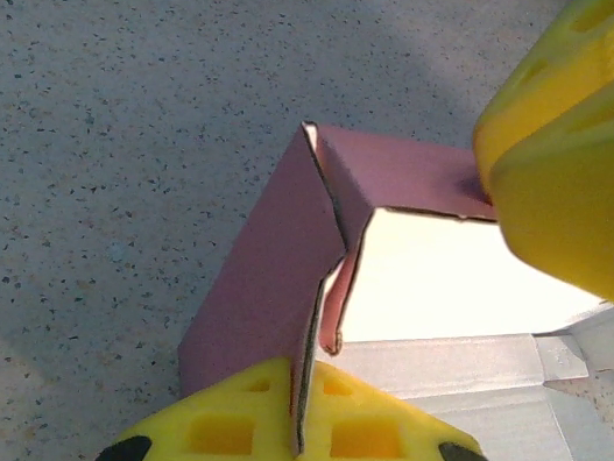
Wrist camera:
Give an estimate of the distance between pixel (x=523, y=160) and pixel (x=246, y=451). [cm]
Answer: 5.7
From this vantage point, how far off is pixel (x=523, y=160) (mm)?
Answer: 55
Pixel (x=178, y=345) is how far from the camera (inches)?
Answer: 7.0
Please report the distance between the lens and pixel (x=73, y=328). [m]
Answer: 0.165
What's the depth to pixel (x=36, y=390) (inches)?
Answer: 5.9
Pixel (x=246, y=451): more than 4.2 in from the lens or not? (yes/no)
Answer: No.
